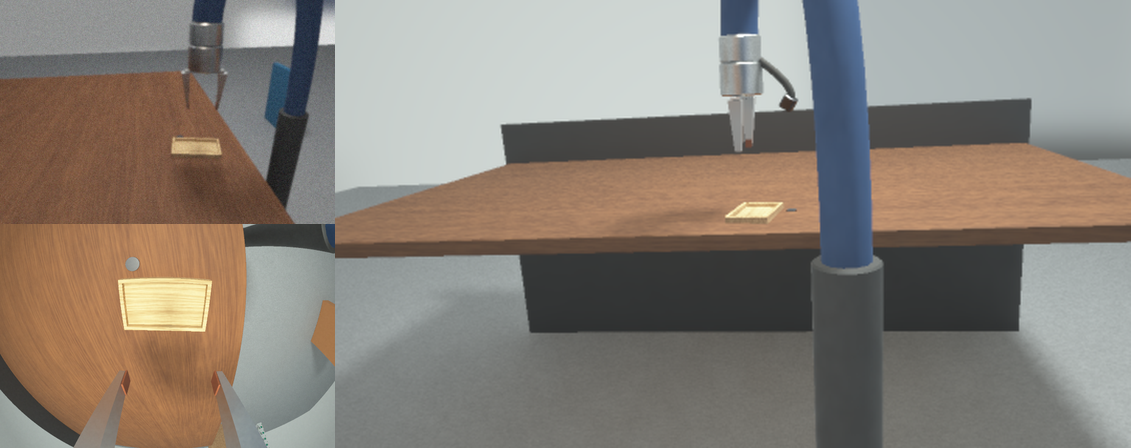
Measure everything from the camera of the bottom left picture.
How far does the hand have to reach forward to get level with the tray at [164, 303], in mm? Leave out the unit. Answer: 122
